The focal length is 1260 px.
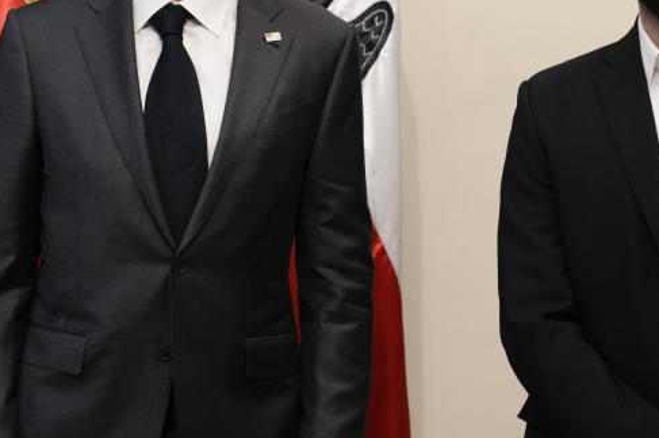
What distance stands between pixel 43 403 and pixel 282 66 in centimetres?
60

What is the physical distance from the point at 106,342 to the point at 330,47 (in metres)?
0.56

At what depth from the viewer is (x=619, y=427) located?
5.76 ft

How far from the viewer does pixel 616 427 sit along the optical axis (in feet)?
5.76

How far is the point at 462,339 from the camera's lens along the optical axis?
10.2 ft

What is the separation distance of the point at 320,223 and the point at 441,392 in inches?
51.5

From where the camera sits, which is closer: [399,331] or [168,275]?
[168,275]

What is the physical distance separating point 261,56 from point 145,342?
1.49ft

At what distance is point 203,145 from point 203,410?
38 centimetres

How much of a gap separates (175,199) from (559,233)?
0.58 meters

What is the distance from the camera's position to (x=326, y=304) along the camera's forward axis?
192 cm

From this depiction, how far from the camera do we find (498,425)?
3.12 metres

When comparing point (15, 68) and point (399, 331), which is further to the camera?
point (399, 331)

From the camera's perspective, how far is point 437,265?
10.2ft

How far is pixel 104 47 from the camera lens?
187 centimetres

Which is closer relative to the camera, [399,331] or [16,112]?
[16,112]

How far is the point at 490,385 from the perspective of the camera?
3.12 metres

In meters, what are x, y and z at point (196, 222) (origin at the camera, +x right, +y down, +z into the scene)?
(-0.19, 0.00, 1.81)

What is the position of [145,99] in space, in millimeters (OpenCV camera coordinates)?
(-270, -177, 1864)

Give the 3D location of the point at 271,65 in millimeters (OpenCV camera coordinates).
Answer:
(-87, -229, 1876)

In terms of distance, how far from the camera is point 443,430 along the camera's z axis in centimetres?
314
